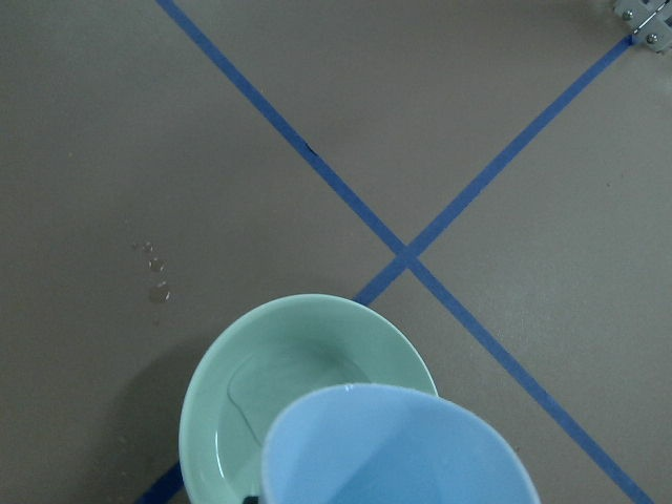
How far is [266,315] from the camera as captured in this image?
0.225 metres

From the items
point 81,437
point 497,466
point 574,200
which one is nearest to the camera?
point 497,466

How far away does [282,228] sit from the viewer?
0.295m

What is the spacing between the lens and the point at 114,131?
289mm

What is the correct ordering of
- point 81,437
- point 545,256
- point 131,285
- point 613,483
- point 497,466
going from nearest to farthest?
point 497,466
point 81,437
point 131,285
point 613,483
point 545,256

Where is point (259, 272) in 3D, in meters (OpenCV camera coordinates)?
(-0.044, 0.013, 0.280)

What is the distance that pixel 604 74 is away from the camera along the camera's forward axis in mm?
445

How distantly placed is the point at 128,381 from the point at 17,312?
6.4 centimetres

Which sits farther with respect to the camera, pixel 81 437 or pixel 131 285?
pixel 131 285

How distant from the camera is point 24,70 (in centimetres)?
28.8

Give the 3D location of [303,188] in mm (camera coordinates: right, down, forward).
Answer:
(-21, -40, 310)

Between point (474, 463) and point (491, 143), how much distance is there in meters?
0.270

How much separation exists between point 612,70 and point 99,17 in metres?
0.434

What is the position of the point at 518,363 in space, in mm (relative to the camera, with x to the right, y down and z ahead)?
(114, 71, 305)

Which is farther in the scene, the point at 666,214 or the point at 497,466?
the point at 666,214

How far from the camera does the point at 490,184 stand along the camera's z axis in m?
0.355

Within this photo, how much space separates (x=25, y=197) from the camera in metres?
0.260

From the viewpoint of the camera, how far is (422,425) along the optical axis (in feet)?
0.538

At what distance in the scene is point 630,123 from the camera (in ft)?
1.405

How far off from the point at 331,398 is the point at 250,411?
4.02 inches

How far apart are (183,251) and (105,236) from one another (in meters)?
0.041

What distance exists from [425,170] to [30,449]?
10.99 inches

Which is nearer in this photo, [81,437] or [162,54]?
[81,437]
